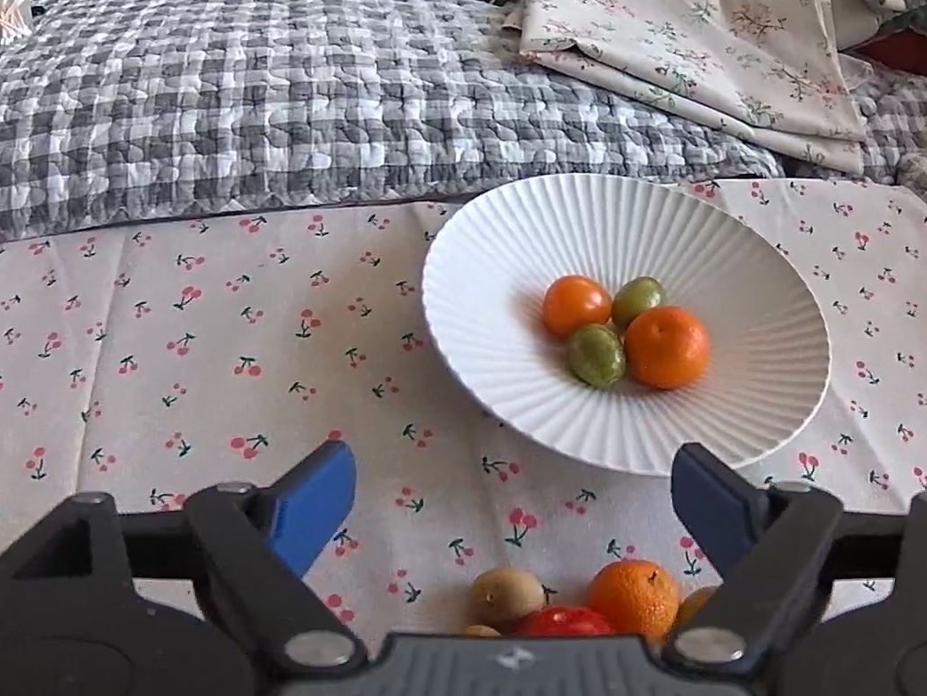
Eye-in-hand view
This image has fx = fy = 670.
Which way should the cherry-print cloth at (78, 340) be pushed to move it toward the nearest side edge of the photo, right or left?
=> Left.
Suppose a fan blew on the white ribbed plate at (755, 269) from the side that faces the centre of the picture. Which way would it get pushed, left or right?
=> Right.
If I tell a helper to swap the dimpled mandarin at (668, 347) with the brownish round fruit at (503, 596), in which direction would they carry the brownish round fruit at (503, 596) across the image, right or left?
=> Right.
